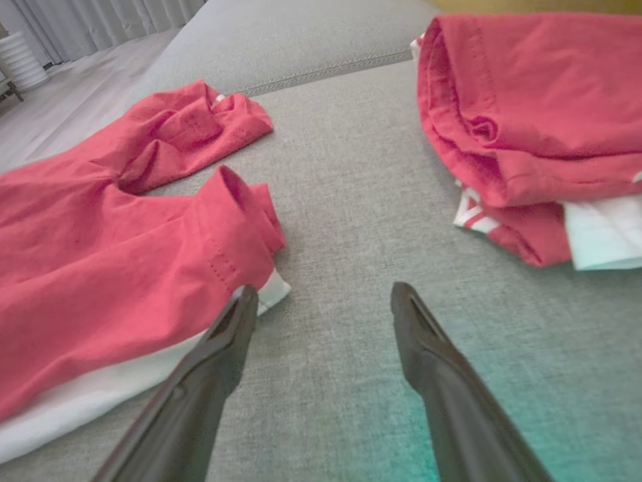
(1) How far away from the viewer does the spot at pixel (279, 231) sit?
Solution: Approx. 15.4 cm.
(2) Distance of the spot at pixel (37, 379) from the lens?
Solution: Approx. 10.8 cm.
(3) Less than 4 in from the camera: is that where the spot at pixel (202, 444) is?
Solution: Yes.
